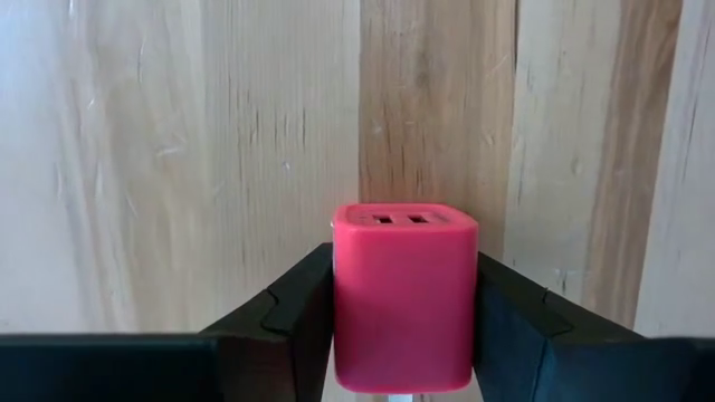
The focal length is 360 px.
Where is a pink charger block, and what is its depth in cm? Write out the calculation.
Location: (406, 243)
Edges: (334, 299), (474, 299)
Span in the image = 474 − 334 = 140 px
Physical span ≈ 3.1 cm
Depth = focal length × physical span ÷ span in the image = 360 × 3.1 ÷ 140 = 8.0 cm
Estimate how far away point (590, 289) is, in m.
0.105
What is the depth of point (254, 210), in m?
0.102
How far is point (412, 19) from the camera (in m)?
0.092
